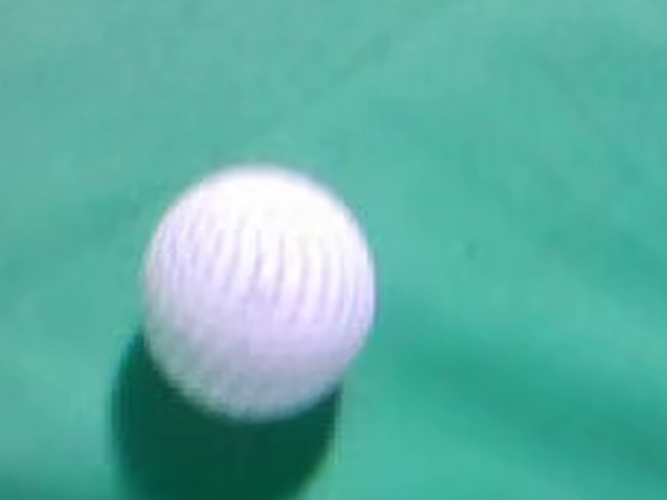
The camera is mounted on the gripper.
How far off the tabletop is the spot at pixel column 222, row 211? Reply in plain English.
It's 0.038m up.

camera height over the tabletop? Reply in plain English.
The camera is at 0.266m.

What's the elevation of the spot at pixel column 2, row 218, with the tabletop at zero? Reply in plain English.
It's 0.000m up.

